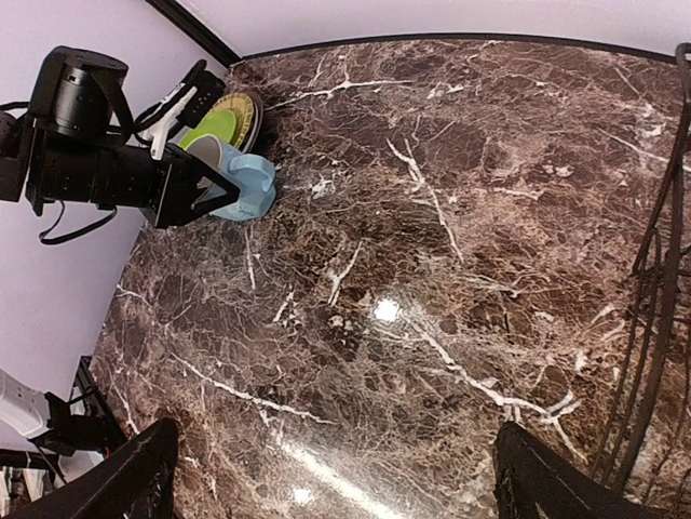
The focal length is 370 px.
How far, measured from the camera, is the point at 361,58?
18.45 inches

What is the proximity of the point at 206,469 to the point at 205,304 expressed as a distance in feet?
0.702

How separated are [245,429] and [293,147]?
355 mm

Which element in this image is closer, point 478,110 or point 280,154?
point 478,110

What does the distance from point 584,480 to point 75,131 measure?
0.329m

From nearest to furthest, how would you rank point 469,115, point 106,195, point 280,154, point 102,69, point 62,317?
1. point 102,69
2. point 106,195
3. point 469,115
4. point 280,154
5. point 62,317

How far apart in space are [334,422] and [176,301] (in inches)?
12.18

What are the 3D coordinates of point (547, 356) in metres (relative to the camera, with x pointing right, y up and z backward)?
(0.163, -0.074, -0.246)

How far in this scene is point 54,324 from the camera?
1.909 ft

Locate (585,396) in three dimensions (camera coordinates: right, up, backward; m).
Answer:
(0.187, -0.101, -0.220)

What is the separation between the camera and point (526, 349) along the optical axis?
0.842 feet

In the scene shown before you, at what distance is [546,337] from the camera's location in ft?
0.823

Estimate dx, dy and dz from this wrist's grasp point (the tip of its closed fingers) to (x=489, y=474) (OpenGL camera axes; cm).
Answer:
(11.9, -11.4, -14.4)

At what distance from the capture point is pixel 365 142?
1.352 feet

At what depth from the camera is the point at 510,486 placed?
0.268ft

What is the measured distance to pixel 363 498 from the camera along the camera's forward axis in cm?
28.1

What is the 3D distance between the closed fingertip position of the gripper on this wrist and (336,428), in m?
0.247

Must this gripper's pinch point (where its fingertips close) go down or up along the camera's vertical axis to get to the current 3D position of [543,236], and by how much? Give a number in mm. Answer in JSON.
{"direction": "up", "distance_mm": 72}

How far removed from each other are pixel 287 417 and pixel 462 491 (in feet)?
0.605

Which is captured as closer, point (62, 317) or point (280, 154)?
point (280, 154)

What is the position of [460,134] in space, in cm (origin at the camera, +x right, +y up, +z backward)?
(12.8, 12.8, -34.8)

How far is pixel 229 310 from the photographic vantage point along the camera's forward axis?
0.439m

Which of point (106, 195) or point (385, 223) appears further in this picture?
point (385, 223)

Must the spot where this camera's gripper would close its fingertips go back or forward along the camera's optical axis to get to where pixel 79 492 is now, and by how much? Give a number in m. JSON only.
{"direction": "back", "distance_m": 0.041}

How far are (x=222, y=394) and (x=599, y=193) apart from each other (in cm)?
44.3

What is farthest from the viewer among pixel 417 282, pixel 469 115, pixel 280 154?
pixel 280 154

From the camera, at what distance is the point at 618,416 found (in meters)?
0.200
